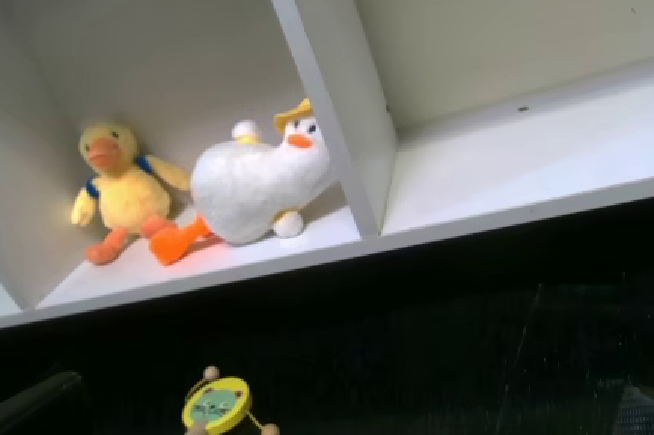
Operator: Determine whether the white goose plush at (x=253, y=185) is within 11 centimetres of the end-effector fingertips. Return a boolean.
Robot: False
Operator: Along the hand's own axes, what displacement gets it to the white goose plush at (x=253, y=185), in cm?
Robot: Shift 5.5 centimetres left, 5.9 centimetres down and 24.5 centimetres forward.
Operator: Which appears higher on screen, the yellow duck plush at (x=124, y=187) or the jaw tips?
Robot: The yellow duck plush at (x=124, y=187) is higher in the camera image.
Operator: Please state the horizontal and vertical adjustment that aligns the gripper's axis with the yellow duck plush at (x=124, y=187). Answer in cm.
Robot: The in-plane displacement from the gripper axis to the yellow duck plush at (x=124, y=187) amounts to 19.5 centimetres left and 10.5 centimetres down.
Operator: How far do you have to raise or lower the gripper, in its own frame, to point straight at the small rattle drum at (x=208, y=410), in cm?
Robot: Jog 20.4 centimetres down.
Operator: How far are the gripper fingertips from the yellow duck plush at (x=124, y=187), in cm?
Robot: Looks like 41.4 centimetres.
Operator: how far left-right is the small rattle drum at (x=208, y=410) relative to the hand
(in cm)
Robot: 8.8 centimetres left, more or less.
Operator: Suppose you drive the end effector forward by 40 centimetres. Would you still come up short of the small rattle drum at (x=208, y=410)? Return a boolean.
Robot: False
